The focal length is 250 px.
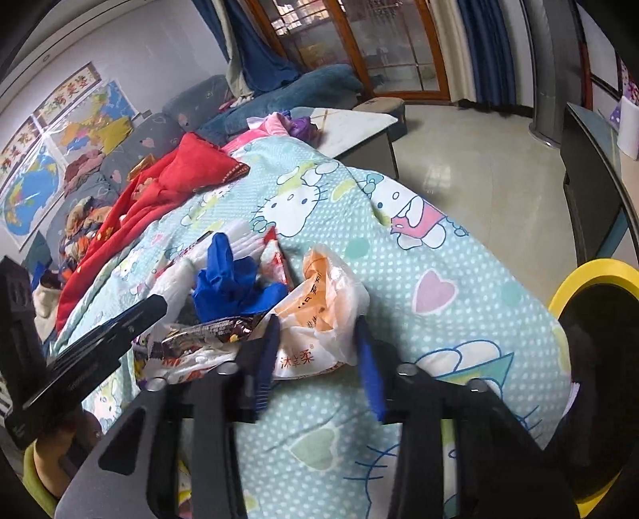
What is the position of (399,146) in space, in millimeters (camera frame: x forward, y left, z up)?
(1315, -498, 701)

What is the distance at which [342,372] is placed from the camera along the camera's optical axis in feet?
0.45

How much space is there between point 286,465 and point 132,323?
137mm

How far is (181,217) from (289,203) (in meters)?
0.24

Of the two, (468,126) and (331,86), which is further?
(331,86)

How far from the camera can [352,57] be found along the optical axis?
65.49 inches

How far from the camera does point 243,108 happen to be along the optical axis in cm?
165.5

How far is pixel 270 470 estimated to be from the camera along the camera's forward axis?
0.360 ft

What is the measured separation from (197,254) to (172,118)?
9.130 feet

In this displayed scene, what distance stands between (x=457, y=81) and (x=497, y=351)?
6.534 ft

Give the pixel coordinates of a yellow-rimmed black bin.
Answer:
(599,311)

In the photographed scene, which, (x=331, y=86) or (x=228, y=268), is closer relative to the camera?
(x=228, y=268)

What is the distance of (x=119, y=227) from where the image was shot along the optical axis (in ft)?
1.62

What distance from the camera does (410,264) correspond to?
0.17m

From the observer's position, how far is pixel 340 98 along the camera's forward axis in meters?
1.65

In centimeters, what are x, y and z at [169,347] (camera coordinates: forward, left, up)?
(13.0, 9.6, -5.5)

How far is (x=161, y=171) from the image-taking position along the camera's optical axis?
48.8 centimetres

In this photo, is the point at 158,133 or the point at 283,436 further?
the point at 158,133
